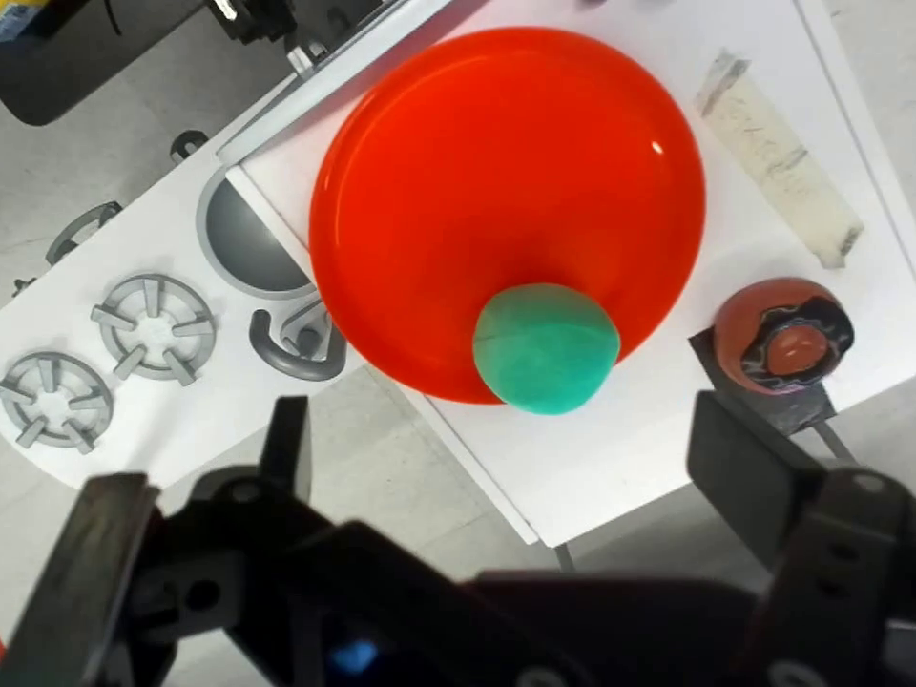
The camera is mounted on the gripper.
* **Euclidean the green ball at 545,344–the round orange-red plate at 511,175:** 8.2 cm.
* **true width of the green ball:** 6.5 cm.
